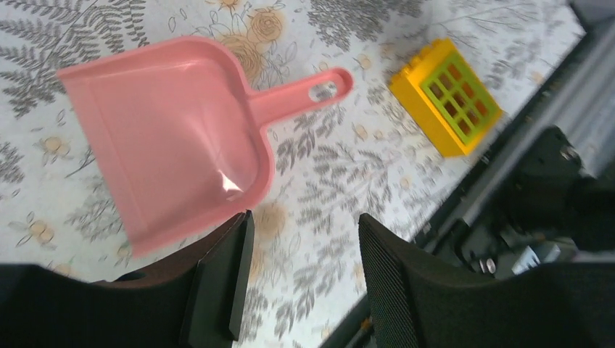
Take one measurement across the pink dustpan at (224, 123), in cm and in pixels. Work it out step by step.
Real size ≈ 13.3 cm
Opposite edges: (188, 36), (258, 202)
Size in pixels = √((258 - 188)² + (202 - 36)²) = 180 px
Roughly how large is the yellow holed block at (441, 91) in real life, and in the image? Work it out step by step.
Real size ≈ 10.1 cm
Opposite edges: (414, 57), (480, 140)
Size in pixels = √((480 - 414)² + (140 - 57)²) = 106 px
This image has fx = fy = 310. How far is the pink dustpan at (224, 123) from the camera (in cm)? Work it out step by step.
Distance = focal length · real size / size in pixels = 310 · 13.3 / 180 = 22.9 cm
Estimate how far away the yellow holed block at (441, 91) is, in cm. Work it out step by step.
Distance = focal length · real size / size in pixels = 310 · 10.1 / 106 = 29.5 cm
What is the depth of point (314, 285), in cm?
28.0
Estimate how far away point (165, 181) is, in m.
0.247
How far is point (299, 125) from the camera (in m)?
0.280
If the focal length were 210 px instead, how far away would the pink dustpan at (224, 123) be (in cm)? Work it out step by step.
Distance = focal length · real size / size in pixels = 210 · 13.3 / 180 = 15.5 cm
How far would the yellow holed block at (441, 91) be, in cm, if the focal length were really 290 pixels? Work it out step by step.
Distance = focal length · real size / size in pixels = 290 · 10.1 / 106 = 27.6 cm
